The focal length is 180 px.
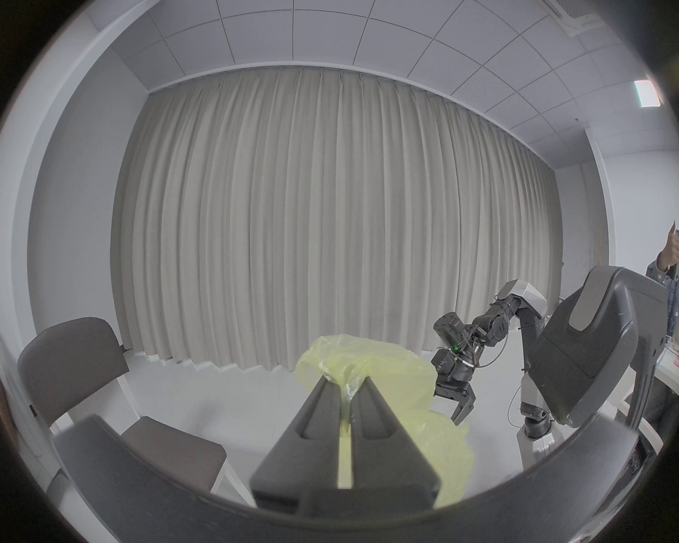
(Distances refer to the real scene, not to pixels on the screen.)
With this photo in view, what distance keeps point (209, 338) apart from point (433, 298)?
1.95 metres

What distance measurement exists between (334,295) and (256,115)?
1696mm

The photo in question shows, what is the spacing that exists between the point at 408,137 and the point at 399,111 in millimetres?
289

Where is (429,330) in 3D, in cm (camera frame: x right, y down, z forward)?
(82.9, 53.8, 152.1)

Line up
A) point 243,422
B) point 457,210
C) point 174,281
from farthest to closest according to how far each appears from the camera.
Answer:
point 457,210 → point 174,281 → point 243,422

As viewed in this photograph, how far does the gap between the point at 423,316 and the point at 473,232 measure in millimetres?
928

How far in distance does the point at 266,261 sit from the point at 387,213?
1.00 m

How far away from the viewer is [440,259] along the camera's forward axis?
1.43m

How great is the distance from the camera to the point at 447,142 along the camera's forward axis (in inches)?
51.79

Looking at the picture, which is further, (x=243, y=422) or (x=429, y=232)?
(x=429, y=232)

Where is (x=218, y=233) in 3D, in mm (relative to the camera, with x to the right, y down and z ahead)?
(-943, -305, 1255)

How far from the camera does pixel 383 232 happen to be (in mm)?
1351

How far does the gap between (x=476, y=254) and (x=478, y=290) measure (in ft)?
1.21

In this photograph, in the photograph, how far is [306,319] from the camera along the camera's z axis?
4.509 ft

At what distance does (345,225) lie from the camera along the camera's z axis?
1346 mm

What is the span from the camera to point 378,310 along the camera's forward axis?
1419 mm

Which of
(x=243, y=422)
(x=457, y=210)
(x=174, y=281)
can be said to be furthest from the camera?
(x=457, y=210)

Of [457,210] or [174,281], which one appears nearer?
[174,281]

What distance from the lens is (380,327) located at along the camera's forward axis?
143.6 centimetres

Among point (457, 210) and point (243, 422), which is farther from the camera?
point (457, 210)

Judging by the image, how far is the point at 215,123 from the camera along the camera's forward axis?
115.3 centimetres

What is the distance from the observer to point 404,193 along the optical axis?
1321 millimetres

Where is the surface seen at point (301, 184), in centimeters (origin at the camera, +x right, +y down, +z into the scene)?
(-28.1, -66.1, 128.5)
